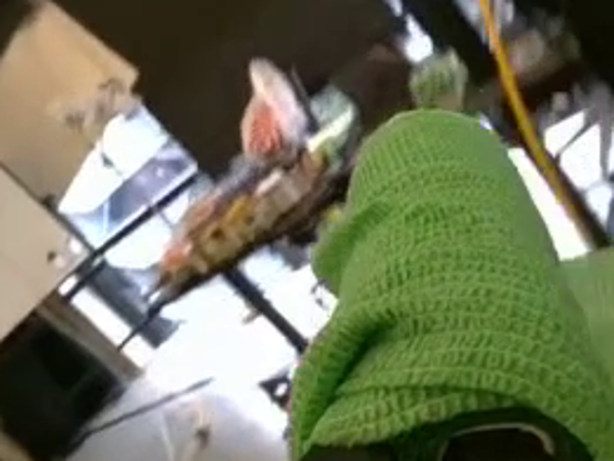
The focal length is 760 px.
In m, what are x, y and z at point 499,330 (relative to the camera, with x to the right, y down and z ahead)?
(0.025, 0.013, 0.098)

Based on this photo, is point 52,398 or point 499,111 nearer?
point 499,111

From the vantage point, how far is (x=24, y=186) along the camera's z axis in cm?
464.6

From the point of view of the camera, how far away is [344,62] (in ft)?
11.582

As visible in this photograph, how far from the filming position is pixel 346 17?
11.257 feet

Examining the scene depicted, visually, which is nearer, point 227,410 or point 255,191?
point 255,191

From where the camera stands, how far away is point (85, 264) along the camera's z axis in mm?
4598

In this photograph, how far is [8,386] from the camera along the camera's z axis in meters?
4.250

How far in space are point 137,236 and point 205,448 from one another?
1442 mm

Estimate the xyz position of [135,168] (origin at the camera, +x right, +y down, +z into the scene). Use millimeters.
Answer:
(-954, -338, 4327)

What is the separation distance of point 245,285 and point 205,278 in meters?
0.501

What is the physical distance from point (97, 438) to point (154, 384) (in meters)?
0.594

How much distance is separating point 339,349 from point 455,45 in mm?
1033

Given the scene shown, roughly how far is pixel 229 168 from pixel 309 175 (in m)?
1.663

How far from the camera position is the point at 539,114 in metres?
1.029

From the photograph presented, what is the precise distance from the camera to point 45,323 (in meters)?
4.451

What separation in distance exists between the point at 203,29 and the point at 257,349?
163.4 centimetres

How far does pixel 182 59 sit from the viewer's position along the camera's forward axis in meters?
3.921

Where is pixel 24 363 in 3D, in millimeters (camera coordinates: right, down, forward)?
(-1604, 762, 4329)

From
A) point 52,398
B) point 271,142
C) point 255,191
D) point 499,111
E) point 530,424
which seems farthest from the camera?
point 52,398

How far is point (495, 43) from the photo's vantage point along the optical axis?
40.15 inches

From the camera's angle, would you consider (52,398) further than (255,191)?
Yes

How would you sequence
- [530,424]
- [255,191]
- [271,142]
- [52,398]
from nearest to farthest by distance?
[530,424]
[255,191]
[271,142]
[52,398]
